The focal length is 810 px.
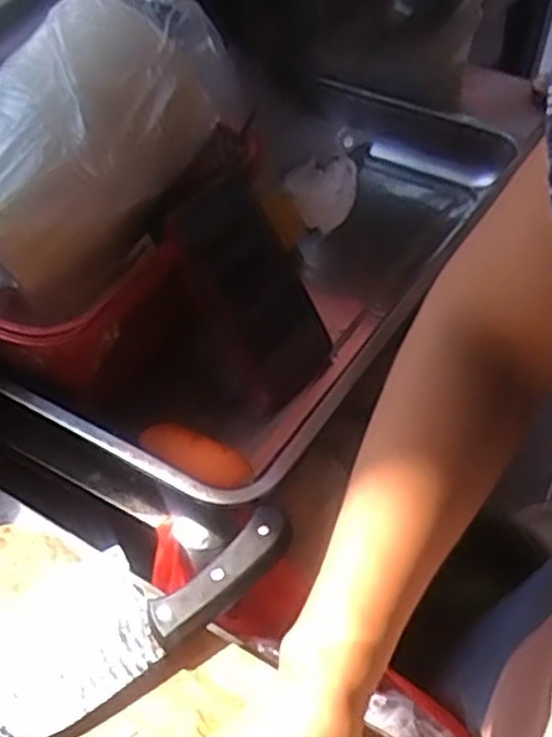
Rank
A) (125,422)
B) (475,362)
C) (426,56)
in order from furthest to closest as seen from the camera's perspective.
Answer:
1. (426,56)
2. (125,422)
3. (475,362)

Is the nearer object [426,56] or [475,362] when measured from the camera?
[475,362]

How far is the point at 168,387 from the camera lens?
0.702 metres

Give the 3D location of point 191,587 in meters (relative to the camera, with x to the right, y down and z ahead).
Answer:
(-0.051, 0.133, 0.477)

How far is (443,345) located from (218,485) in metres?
0.210

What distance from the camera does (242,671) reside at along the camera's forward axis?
45.9 centimetres

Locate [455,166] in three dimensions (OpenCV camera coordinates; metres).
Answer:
(0.173, -0.189, 0.837)

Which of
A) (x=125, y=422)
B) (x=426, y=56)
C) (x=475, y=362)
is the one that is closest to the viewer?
(x=475, y=362)

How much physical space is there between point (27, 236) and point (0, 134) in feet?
0.201

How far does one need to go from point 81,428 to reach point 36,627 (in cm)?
14.5

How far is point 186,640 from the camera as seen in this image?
1.537 feet

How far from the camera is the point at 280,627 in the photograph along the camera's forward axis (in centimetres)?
64.0

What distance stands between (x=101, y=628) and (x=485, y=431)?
0.255m

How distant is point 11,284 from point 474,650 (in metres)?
0.416

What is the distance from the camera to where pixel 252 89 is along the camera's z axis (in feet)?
2.308

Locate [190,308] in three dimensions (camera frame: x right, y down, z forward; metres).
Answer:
(-0.073, -0.047, 0.702)

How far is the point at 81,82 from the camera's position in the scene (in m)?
0.551

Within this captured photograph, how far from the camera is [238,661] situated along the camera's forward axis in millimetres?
465

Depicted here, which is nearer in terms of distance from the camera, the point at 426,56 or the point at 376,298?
the point at 376,298

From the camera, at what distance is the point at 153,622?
466mm

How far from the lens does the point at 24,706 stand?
1.452 feet

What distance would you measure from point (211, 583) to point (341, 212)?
439mm
